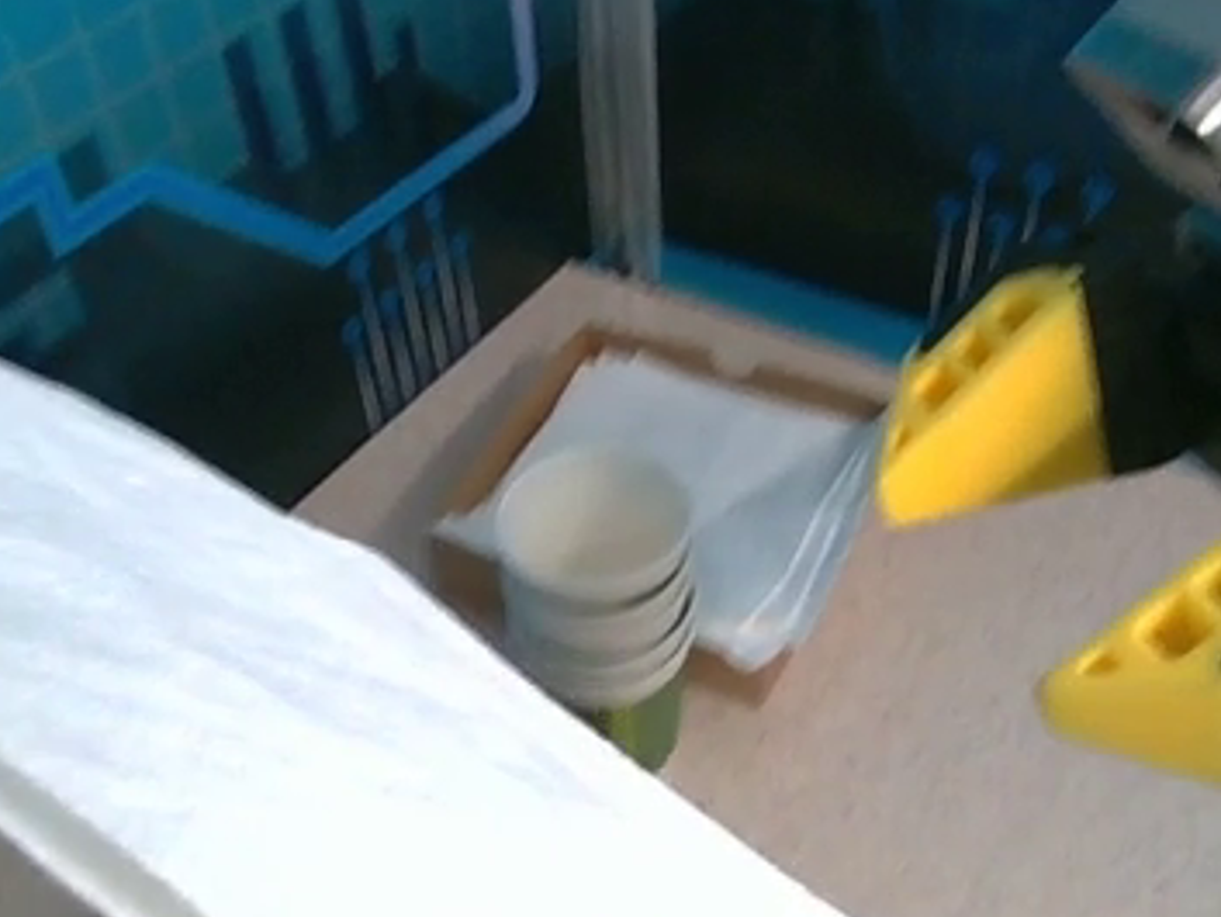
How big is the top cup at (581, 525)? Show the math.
True span ≈ 8.6 cm
Edges: (496, 525), (690, 525)
Span in pixels = 690 - 496 = 194 px
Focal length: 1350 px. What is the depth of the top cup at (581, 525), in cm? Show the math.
Distance = focal length × true span / span in pixels = 1350 × 8.6 / 194 = 59.8 cm
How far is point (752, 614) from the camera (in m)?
0.694
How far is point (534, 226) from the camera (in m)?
0.993
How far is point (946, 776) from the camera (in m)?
0.695
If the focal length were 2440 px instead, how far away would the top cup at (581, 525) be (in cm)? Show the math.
Distance = focal length × true span / span in pixels = 2440 × 8.6 / 194 = 108.2 cm
